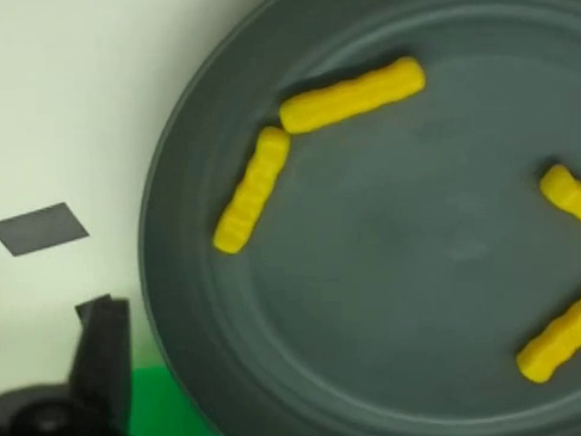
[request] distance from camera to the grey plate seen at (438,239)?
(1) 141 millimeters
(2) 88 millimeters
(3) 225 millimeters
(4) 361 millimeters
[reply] 4
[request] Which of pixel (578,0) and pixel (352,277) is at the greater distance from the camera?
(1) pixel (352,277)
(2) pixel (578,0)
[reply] 1
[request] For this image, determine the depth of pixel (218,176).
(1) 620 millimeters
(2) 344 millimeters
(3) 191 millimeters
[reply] 2
